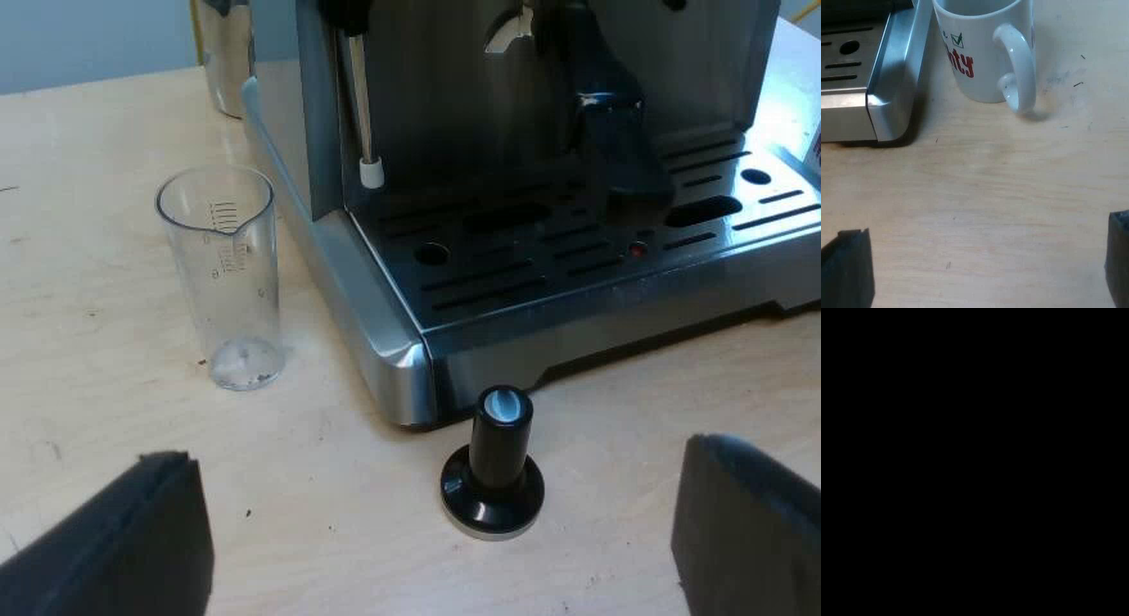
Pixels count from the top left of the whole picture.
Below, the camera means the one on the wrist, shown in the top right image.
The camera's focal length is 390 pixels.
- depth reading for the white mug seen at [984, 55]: 0.324m
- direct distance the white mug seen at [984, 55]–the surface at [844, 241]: 0.253m
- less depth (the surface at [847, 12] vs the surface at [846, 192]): The surface at [846, 192]
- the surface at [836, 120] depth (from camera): 0.338m
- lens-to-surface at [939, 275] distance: 0.284m
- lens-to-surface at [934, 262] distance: 0.290m
